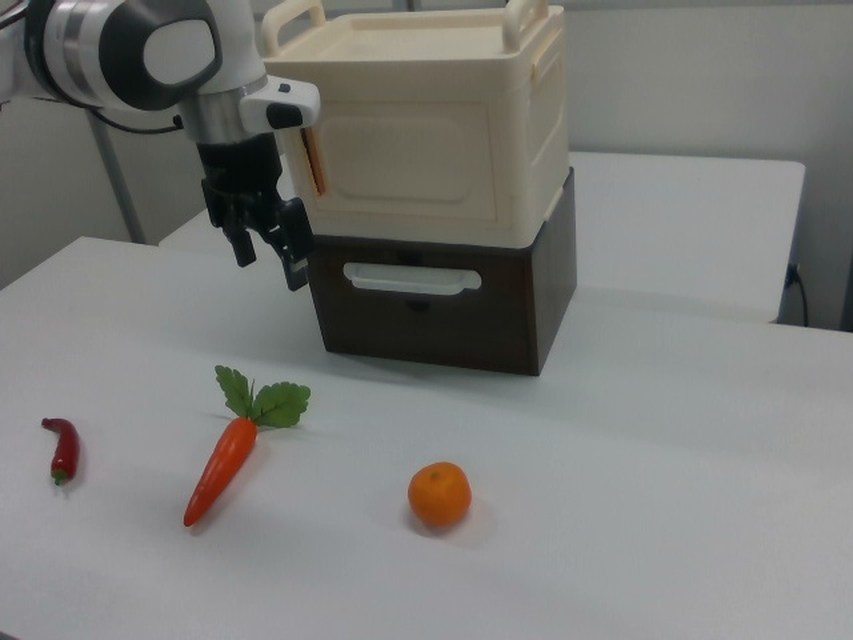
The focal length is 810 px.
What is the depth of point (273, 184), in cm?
80.4
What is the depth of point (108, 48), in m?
0.625
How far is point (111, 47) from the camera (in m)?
0.625
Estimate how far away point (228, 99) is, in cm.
73.4
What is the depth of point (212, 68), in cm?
69.4
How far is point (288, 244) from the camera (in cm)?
80.4
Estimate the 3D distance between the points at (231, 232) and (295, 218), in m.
0.117
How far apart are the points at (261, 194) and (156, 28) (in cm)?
20.1
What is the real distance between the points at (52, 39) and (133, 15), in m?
0.079
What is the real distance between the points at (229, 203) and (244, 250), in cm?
8.3
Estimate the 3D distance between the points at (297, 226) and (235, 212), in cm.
8.3
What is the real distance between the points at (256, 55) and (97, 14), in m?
0.157
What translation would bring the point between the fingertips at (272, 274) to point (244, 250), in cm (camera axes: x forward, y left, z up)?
1.6, 3.4, 2.8
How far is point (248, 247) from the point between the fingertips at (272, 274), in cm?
4.8
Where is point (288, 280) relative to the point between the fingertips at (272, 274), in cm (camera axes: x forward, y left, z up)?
-4.2, -2.5, -0.9
